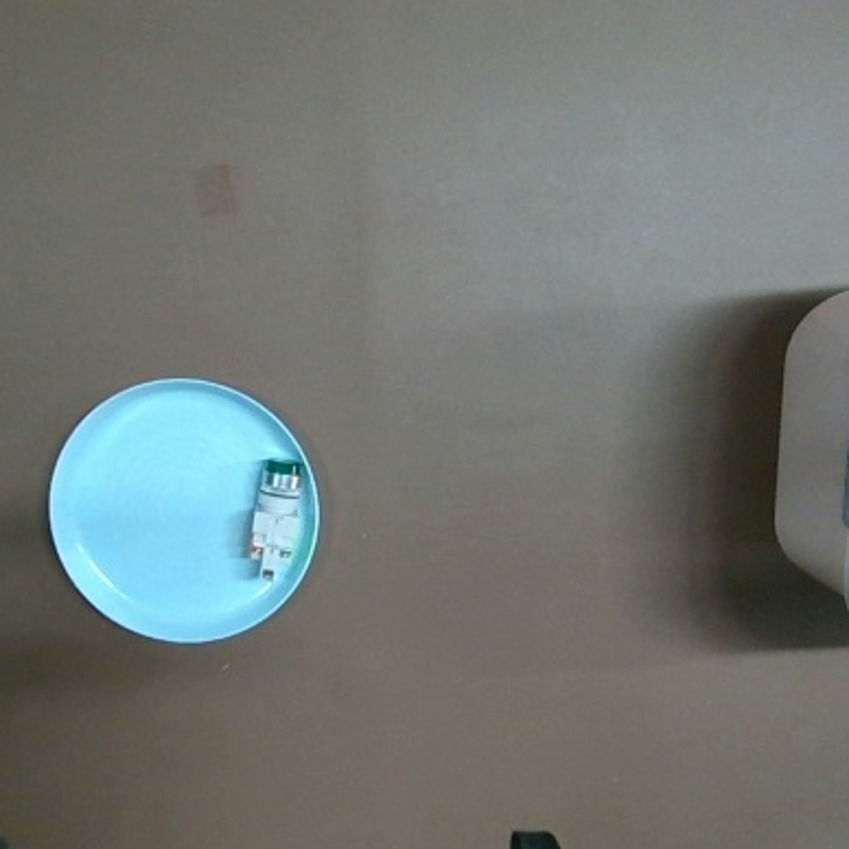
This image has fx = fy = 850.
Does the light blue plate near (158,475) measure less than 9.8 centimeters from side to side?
no

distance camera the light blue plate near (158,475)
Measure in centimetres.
about 59.1 centimeters

